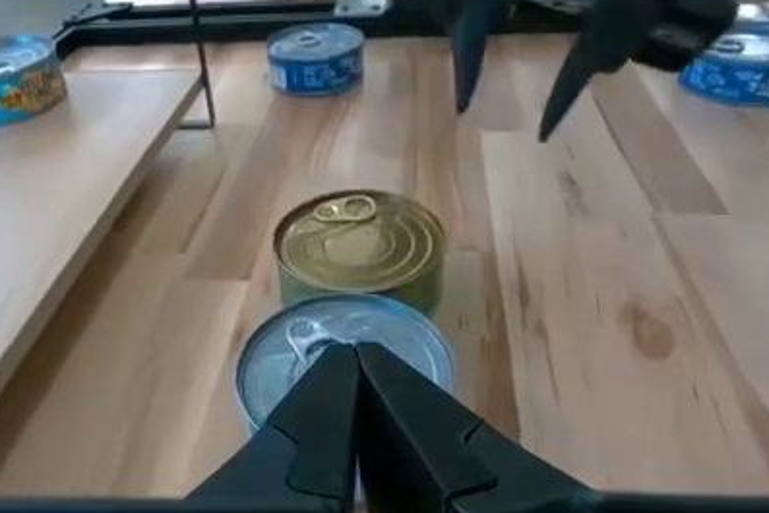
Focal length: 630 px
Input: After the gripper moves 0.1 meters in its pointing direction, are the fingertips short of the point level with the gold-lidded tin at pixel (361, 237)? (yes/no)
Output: yes
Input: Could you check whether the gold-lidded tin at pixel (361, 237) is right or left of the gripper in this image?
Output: right
